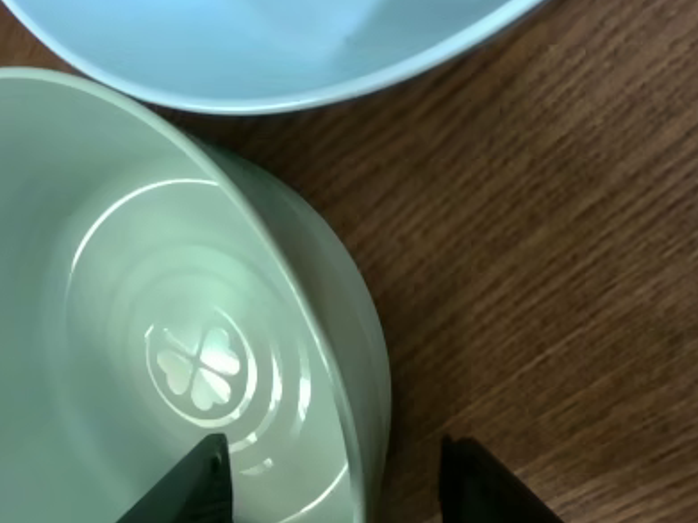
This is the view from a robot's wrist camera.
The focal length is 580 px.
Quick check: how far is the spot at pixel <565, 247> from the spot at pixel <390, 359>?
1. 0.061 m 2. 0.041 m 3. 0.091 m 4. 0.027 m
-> 2. 0.041 m
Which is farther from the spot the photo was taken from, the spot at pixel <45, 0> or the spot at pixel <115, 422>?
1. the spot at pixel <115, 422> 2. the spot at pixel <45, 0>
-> 1. the spot at pixel <115, 422>
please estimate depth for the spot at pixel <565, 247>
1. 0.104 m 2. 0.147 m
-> 1. 0.104 m
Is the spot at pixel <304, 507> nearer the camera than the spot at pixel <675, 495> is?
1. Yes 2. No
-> 2. No
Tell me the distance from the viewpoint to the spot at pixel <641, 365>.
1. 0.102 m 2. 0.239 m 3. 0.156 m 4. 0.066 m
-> 1. 0.102 m
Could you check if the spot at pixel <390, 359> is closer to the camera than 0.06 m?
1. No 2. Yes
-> 1. No
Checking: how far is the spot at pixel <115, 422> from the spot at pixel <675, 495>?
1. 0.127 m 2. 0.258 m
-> 1. 0.127 m
